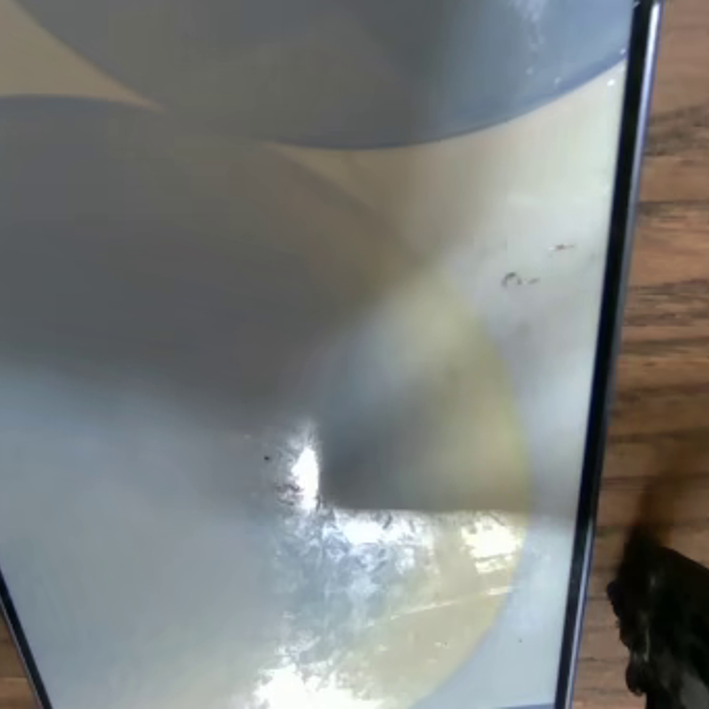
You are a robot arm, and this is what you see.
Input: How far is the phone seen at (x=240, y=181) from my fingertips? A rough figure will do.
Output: I estimate 6 centimetres.
